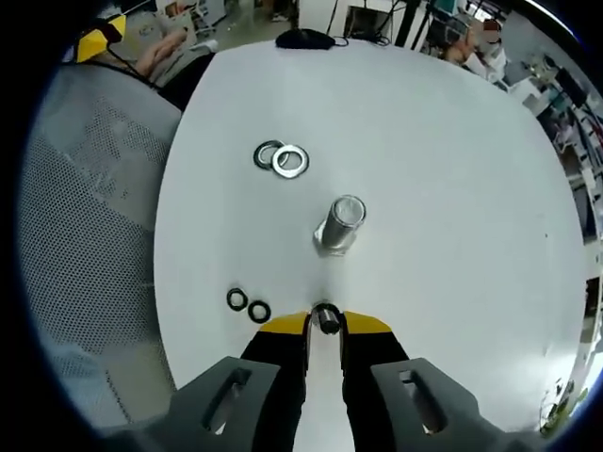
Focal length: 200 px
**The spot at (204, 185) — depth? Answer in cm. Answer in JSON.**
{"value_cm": 18.0}

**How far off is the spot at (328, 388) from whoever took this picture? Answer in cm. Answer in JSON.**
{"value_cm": 13.0}

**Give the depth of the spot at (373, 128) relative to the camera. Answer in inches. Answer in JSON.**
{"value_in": 8.1}

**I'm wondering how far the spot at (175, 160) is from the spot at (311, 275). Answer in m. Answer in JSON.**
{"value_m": 0.206}

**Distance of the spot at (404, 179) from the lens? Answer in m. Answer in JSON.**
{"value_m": 0.187}

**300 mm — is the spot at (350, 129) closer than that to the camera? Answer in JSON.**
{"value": true}

